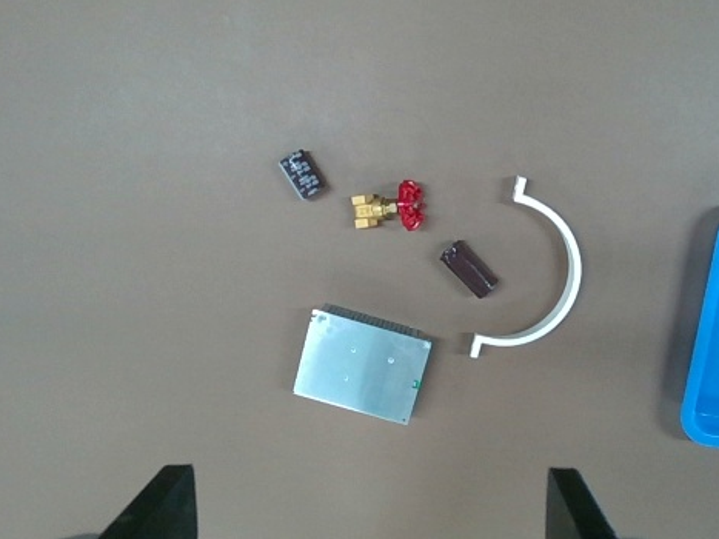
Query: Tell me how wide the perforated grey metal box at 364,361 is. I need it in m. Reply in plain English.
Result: From the image, the width of the perforated grey metal box at 364,361 is estimated at 0.130 m.
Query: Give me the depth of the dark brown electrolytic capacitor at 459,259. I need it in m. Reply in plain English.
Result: The dark brown electrolytic capacitor at 459,259 sits 0.632 m from the camera.
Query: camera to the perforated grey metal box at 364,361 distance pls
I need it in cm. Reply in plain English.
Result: Relative to the camera, the perforated grey metal box at 364,361 sits at a depth of 63.8 cm.
